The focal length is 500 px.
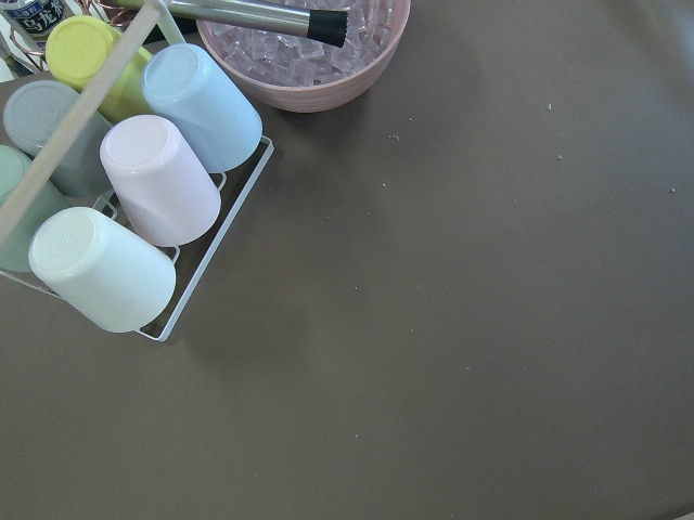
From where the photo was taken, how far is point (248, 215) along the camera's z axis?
51.1 centimetres

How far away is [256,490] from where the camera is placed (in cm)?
43.8

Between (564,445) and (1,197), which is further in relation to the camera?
(564,445)

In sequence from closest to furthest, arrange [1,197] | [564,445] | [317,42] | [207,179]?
[1,197] < [207,179] < [564,445] < [317,42]

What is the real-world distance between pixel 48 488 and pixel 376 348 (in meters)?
0.317

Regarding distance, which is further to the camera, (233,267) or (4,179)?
(233,267)

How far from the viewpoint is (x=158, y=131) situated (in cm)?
36.7

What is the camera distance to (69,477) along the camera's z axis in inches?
17.58

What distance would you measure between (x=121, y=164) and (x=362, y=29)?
0.919 feet

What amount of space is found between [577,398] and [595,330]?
0.065m

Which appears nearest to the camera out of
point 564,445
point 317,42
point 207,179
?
point 207,179

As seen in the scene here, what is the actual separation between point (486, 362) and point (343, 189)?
219 millimetres

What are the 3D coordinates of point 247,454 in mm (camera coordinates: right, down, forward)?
(-88, 170, 447)

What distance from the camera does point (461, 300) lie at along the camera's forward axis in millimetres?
478

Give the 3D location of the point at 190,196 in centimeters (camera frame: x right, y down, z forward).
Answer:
(-12.2, -5.2, 39.1)

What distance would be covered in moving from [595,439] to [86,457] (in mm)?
451

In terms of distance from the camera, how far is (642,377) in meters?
0.452

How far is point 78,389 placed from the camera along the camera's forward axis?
18.43 inches

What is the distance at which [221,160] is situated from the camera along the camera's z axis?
16.92 inches

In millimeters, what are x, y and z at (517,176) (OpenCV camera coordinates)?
(172, -88, 511)

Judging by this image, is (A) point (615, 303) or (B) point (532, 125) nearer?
(A) point (615, 303)

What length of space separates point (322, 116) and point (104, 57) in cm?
22.4

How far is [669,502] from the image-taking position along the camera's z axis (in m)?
0.423
